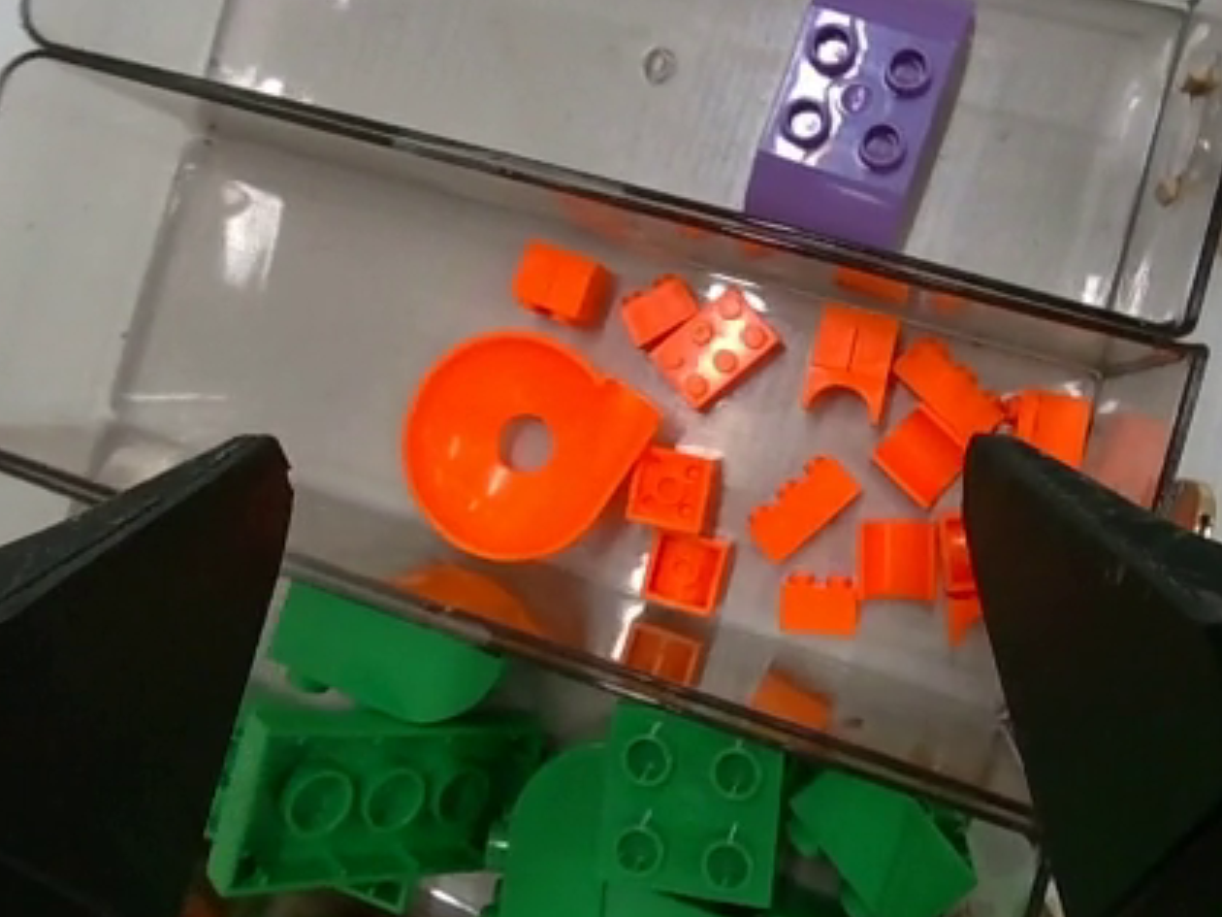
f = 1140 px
<question>From this photo, how wide is the small orange brick at [673, 481]?</question>
<answer>About 1.8 centimetres</answer>
<question>Tell me the distance between the camera and the small orange brick at [673, 481].</question>
<answer>About 23.7 centimetres</answer>
<question>Find the real distance, not the image one, between the small orange brick at [673, 481] and the purple brick at [880, 50].</question>
<answer>About 9.7 centimetres</answer>
<question>what depth is the purple brick at [880, 50] at</question>
<answer>About 22.8 centimetres</answer>
